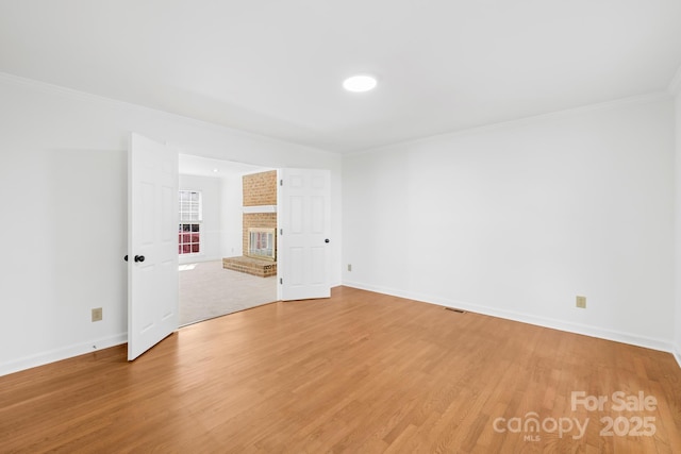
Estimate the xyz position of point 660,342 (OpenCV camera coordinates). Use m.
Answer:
(3.04, 1.10, 2.79)

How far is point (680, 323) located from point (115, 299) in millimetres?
5200

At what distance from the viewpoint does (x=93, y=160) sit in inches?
110

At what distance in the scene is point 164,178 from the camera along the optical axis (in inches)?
122

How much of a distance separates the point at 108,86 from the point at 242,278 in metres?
4.36

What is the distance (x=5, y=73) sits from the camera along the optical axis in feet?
7.76

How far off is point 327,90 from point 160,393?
2.78 metres

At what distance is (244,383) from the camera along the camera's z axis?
7.37ft

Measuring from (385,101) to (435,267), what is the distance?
8.17 ft

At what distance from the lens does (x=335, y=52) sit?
6.83ft

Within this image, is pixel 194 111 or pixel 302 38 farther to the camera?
pixel 194 111

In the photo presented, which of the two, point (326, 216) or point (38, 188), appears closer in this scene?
point (38, 188)

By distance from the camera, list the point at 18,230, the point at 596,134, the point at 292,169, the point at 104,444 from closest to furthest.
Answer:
the point at 104,444 → the point at 18,230 → the point at 596,134 → the point at 292,169

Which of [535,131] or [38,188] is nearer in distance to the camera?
[38,188]

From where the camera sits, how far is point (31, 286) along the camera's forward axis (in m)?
2.50

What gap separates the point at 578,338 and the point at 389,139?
3.34 meters

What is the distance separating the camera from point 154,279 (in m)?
2.94

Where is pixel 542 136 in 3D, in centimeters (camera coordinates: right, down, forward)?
(232, -104, 338)

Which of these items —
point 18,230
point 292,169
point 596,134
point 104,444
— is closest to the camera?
point 104,444

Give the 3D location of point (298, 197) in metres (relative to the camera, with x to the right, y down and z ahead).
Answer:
(-0.66, -0.47, 4.59)

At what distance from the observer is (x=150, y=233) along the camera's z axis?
9.42ft

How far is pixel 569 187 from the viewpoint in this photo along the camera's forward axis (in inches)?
127

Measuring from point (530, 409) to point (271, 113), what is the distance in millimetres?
3467
